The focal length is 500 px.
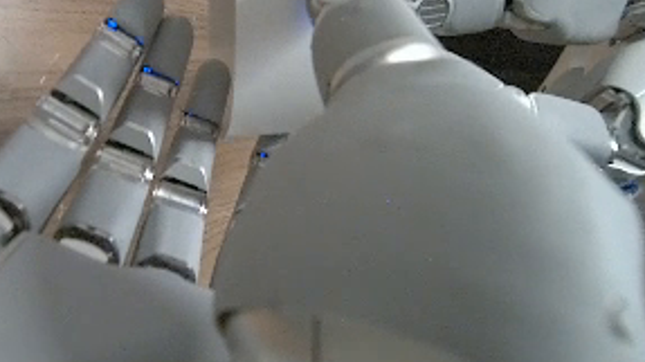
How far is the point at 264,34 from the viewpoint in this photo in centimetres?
13.7

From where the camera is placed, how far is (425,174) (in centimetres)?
6.5

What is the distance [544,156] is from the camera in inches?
2.60

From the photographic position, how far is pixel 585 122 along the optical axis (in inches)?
7.30

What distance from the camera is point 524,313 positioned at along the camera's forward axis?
2.22 inches

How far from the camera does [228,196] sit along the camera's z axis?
44.9 cm

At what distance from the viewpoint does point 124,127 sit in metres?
0.122

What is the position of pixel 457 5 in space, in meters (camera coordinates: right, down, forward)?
(0.046, -0.059, 0.193)

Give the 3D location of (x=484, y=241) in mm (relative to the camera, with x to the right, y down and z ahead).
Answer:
(16, 6, 60)

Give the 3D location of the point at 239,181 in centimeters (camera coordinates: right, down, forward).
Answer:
(-8.0, 0.0, 46.5)

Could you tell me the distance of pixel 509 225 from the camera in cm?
6.0

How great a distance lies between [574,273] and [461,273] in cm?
1.0

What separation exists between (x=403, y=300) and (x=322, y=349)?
0.010 m

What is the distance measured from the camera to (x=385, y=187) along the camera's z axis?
6.5 cm
